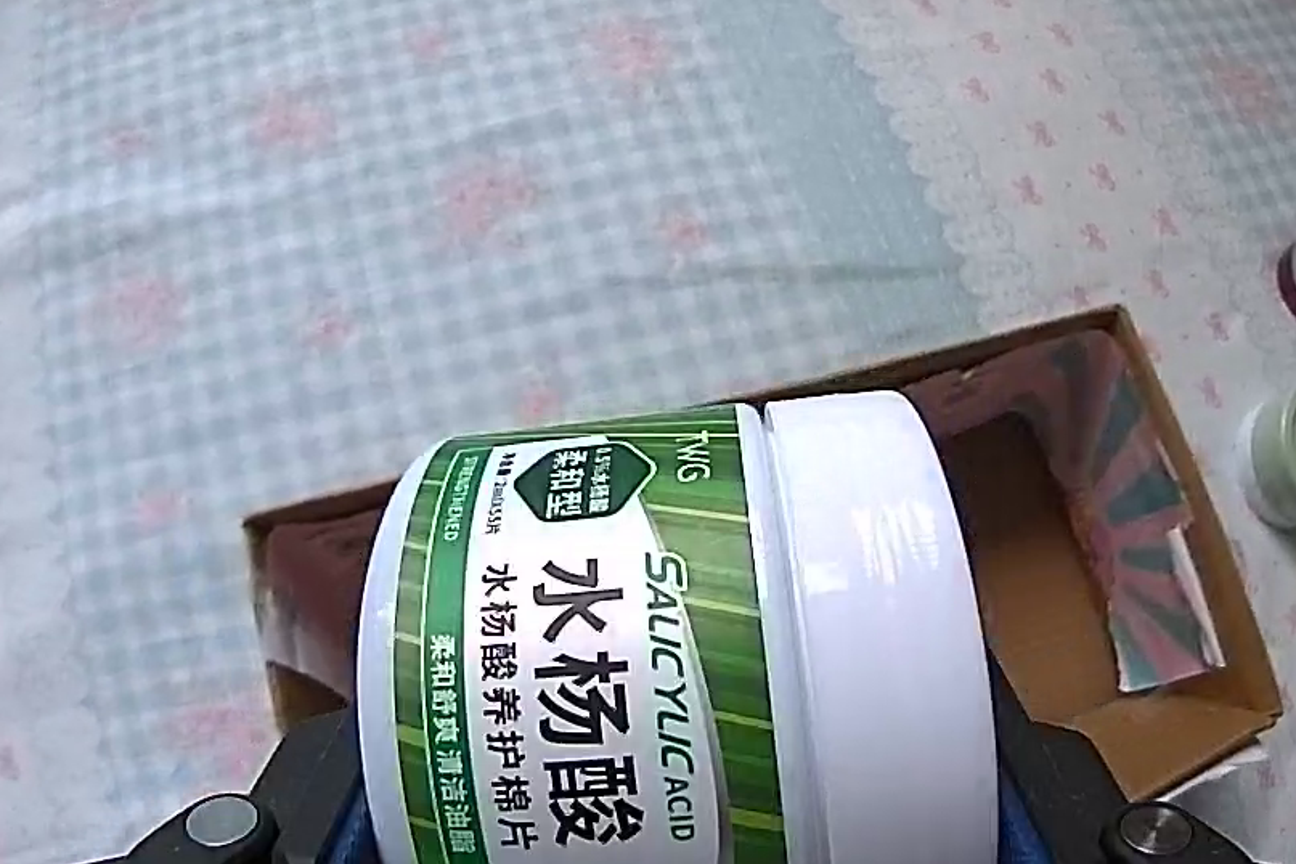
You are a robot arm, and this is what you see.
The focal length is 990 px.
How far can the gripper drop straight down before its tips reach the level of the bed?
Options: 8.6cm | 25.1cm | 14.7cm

25.1cm

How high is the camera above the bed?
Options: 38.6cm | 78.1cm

38.6cm

